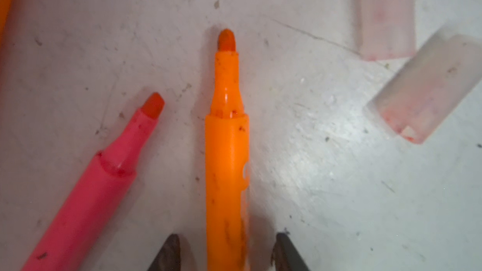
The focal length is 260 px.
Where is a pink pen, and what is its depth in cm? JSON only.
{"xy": [78, 224], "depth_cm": 8.2}
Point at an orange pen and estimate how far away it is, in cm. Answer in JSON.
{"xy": [225, 180], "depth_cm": 8.1}
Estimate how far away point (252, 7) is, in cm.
9.0
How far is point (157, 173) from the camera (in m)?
0.095
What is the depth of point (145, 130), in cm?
8.3
